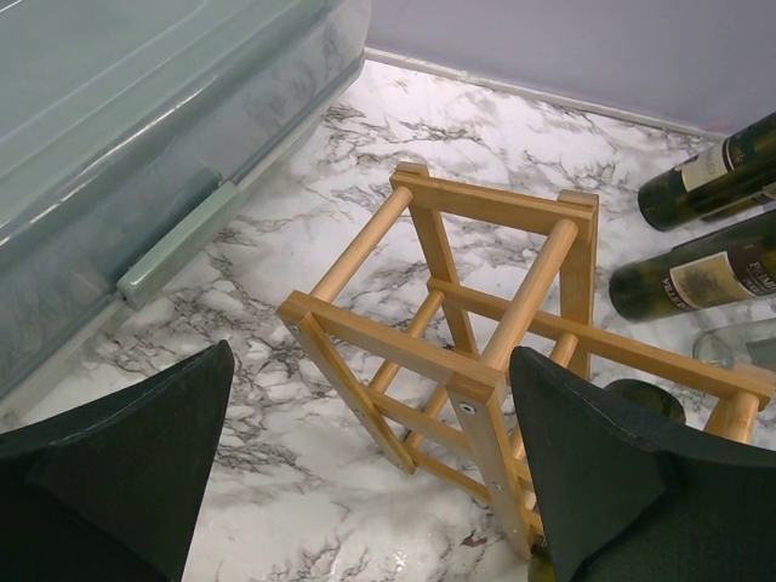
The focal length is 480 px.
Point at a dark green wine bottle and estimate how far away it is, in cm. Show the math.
Position in the image: (734, 170)
Edges: (703, 152), (732, 206)
Span in the image = sqrt((732 - 703)^2 + (206 - 152)^2) = 61 px
Real span: about 7.1 cm
Distance = focal length * real span / span in the image = 480 * 7.1 / 61 = 55.9 cm
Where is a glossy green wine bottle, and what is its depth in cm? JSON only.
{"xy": [723, 267], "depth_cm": 44.2}
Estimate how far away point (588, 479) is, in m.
0.091
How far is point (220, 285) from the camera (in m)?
0.400
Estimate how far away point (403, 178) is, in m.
0.296
